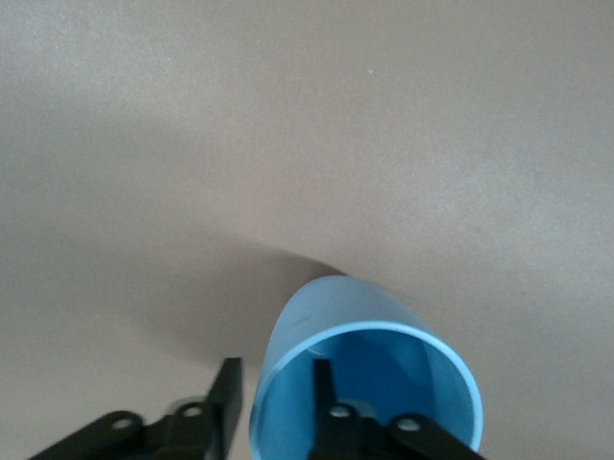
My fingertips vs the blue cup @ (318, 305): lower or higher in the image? The fingertips are lower in the image.
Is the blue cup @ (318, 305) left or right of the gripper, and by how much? Something like 17mm to the right.
